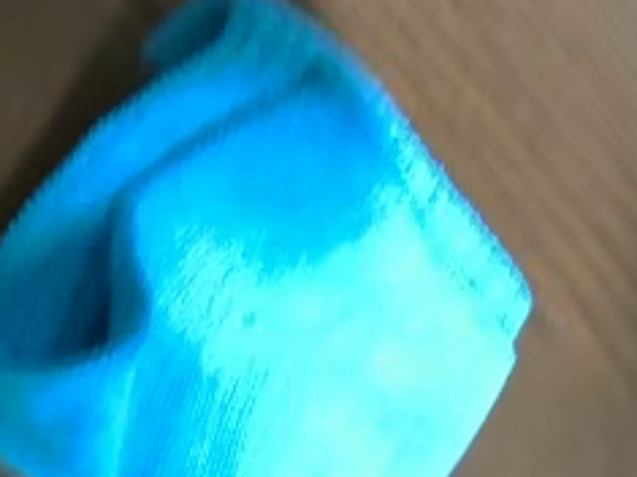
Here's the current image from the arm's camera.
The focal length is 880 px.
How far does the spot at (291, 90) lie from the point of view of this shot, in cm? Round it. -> I'd say 20 centimetres.
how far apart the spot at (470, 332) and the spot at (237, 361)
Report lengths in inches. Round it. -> I get 3 inches.
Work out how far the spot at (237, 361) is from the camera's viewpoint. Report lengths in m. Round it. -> Approximately 0.22 metres.
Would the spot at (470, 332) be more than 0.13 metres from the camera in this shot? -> Yes
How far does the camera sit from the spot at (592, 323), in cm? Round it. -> Somewhere near 37 centimetres.
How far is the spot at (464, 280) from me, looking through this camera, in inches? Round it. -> I'd estimate 10 inches.
